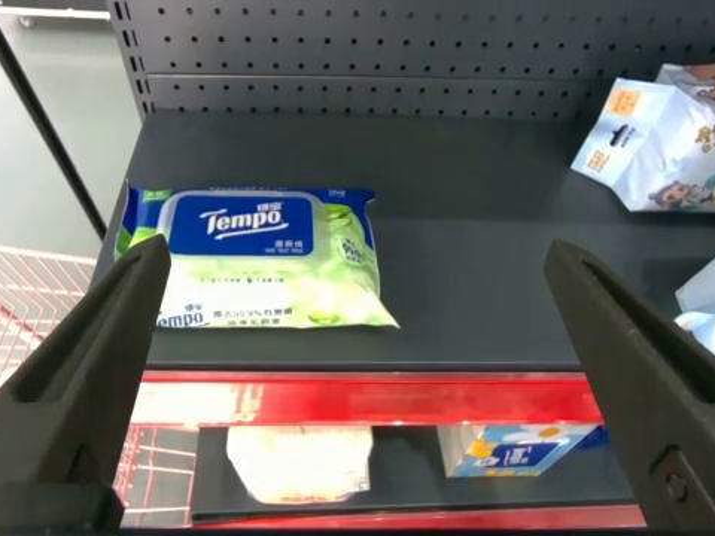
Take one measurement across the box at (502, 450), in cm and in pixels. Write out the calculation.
Physical size ~ 15.6 cm
Endpoints: (441, 451), (571, 449)
Size in the image = sqrt((571 - 441)**2 + (451 - 449)**2) = 130 px
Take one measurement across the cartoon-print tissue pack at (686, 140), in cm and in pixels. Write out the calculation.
Physical size ~ 11.6 cm
Endpoints: (686, 67), (686, 210)
Size in the image = 210 - 67 = 143 px
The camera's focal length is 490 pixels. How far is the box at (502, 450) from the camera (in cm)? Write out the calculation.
Distance from the camera = focal length * physical size / size in the image = 490 * 15.6 / 130 = 58.8 cm
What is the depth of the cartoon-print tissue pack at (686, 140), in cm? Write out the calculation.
Distance from the camera = focal length * physical size / size in the image = 490 * 11.6 / 143 = 39.7 cm
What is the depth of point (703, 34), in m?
0.447
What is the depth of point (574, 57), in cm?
45.9
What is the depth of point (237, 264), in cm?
31.4
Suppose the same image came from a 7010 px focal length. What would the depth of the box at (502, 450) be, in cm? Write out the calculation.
Distance from the camera = focal length * physical size / size in the image = 7010 * 15.6 / 130 = 841.2 cm
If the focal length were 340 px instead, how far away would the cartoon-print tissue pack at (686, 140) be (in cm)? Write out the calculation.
Distance from the camera = focal length * physical size / size in the image = 340 * 11.6 / 143 = 27.6 cm
